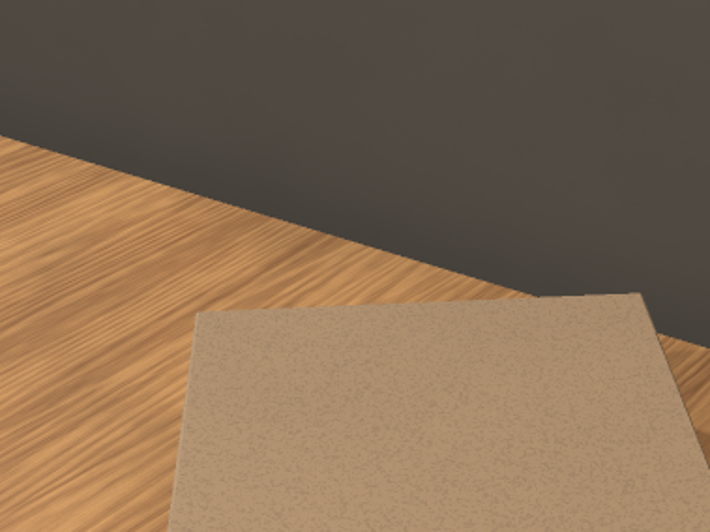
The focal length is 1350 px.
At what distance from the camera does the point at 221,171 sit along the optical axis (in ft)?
1.647

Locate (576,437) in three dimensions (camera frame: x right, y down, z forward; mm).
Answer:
(52, 40, 312)

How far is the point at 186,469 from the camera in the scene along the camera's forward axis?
0.308 meters

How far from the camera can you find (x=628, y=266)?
0.418 meters

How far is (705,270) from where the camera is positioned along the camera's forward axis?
0.403m

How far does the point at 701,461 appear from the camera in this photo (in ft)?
0.992

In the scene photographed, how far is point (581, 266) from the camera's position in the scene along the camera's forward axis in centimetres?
42.8

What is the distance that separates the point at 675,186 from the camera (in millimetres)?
396

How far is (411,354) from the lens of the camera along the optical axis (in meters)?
0.344

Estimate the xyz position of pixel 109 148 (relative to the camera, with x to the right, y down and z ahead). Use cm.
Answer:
(-9.4, -4.5, 53.2)

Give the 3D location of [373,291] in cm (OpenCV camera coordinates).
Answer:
(0.6, 0.9, 45.1)

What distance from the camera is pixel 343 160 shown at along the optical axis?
18.34 inches
